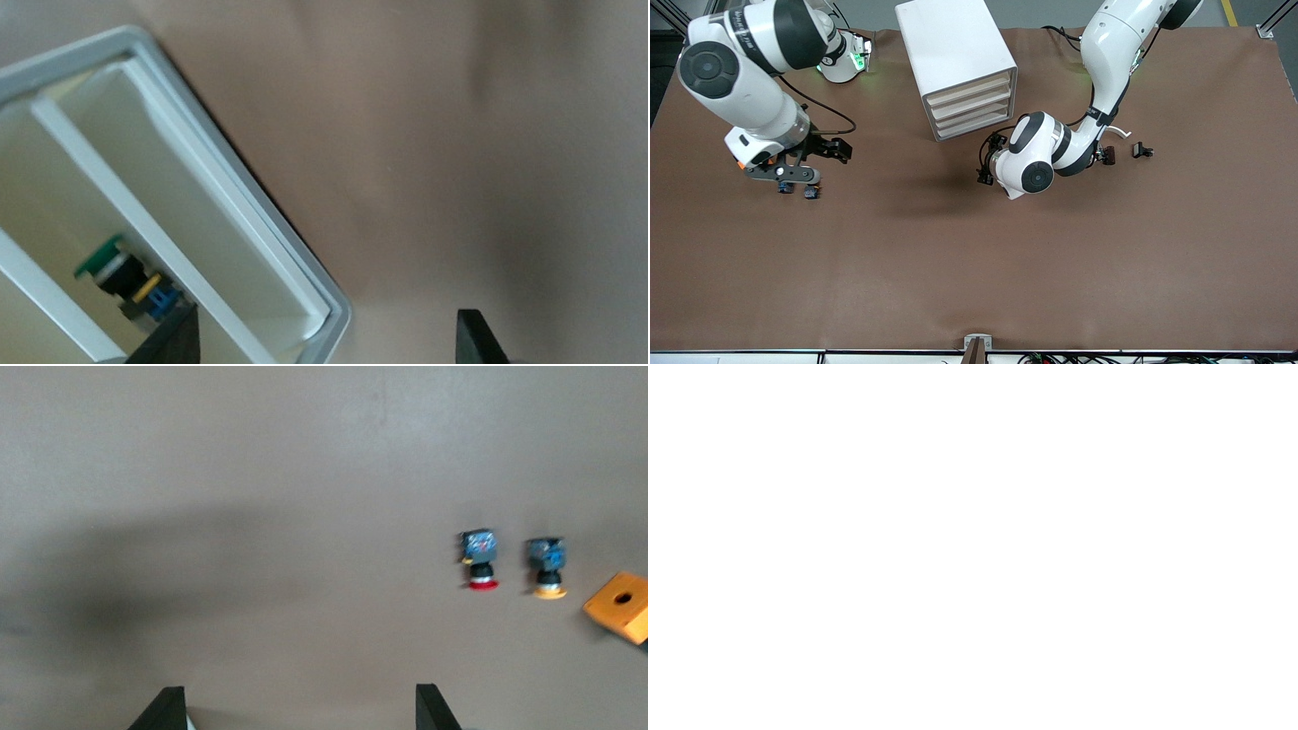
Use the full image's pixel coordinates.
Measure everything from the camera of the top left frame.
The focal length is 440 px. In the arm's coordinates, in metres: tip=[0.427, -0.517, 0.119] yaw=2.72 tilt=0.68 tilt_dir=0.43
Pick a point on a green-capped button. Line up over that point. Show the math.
Green-capped button: pixel (125, 276)
Where the gripper would land: (438, 165)
Offset right in the image ≈ -0.184 m
Offset up in the image ≈ -0.084 m
Image right, in the arm's axes = (cos(yaw), sin(yaw)) = (cos(2.72), sin(2.72)) = (-0.912, 0.409)
Image up, in the arm's axes = (-sin(yaw), cos(yaw)) = (-0.409, -0.912)
Move = offset right × image right + offset up × image up = -0.184 × (-0.912, 0.409) + (-0.084) × (-0.409, -0.912) = (0.202, 0.001) m
New position = tip + move = (0.427, -0.517) + (0.202, 0.001) = (0.629, -0.516) m
Distance to move = √(0.202² + 0.001²) = 0.202 m
Lined up to begin with (within 0.02 m)? 0.202 ≥ 0.02, so no
